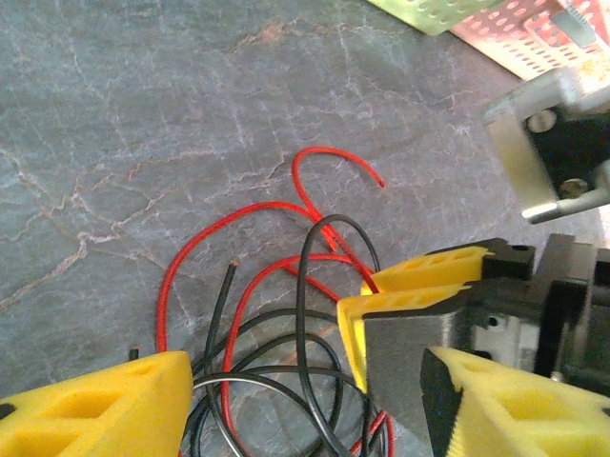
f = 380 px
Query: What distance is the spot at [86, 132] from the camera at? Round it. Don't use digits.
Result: Fifteen centimetres
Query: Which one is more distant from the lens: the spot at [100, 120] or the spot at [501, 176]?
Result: The spot at [501, 176]
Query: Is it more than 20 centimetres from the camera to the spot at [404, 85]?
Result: Yes
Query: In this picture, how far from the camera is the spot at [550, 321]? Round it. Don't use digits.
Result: Twelve centimetres
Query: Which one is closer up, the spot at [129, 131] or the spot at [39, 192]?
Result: The spot at [39, 192]
